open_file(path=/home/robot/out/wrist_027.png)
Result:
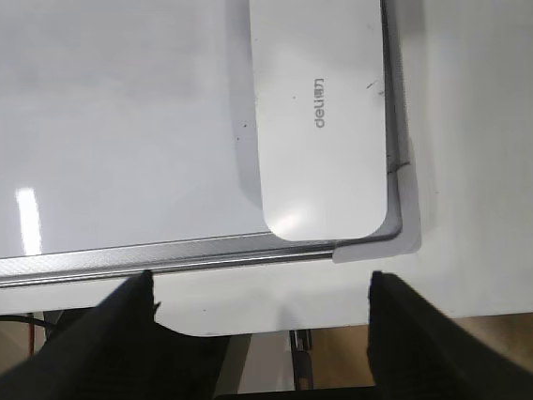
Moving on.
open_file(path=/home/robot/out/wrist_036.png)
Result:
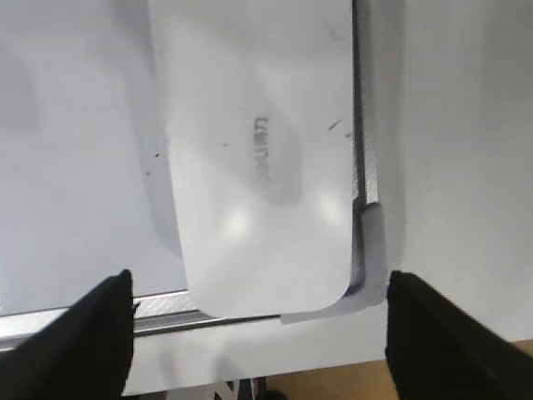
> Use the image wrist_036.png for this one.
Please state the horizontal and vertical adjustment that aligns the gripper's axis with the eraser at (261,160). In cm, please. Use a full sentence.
Getting the TCP in line with the eraser at (261,160) takes 0.2 cm right and 2.6 cm up.
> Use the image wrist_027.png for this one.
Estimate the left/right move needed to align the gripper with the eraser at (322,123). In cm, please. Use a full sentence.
The sideways correction needed to align the end effector with the eraser at (322,123) is 3.2 cm right.
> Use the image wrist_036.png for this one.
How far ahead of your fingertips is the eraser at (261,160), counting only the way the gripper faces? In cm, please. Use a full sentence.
Moving straight along its axis, the tool tip reaches the level of the eraser at (261,160) after 4.1 cm.
